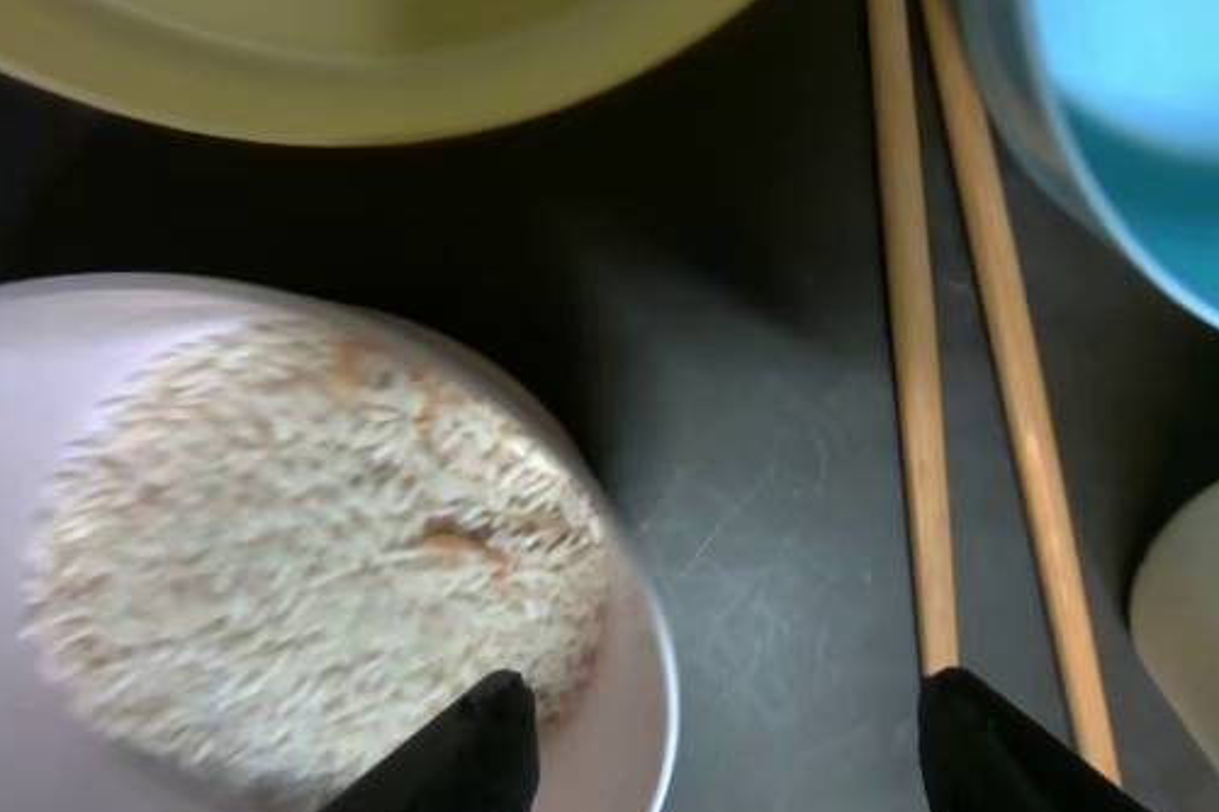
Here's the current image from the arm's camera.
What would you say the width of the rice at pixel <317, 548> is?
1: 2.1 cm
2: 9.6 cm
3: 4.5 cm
2
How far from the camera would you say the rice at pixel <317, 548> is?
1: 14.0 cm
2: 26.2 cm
1
